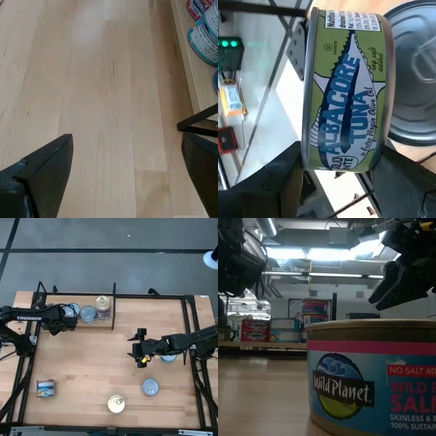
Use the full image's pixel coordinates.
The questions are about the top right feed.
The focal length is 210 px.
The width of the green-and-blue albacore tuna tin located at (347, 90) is 33 millimeters.
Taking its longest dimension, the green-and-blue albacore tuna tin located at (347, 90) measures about 67 millimeters.
